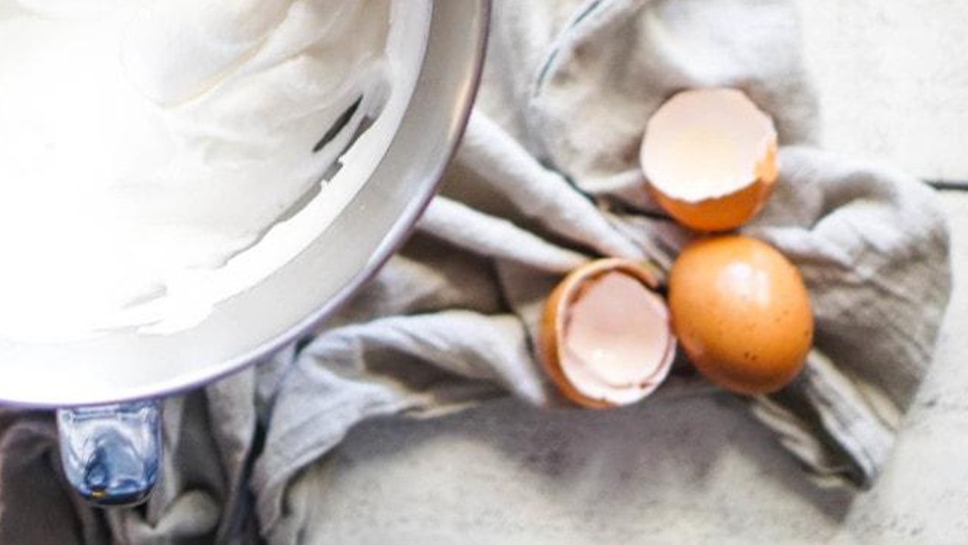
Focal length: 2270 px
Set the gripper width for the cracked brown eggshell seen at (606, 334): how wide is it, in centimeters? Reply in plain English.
Best guess: 4.6 cm.
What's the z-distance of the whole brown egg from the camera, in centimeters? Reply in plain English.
The whole brown egg sits about 68.1 cm away.
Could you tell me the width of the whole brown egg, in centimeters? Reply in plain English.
roughly 4.2 cm
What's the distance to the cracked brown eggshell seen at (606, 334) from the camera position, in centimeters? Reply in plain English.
70.0 cm, roughly.
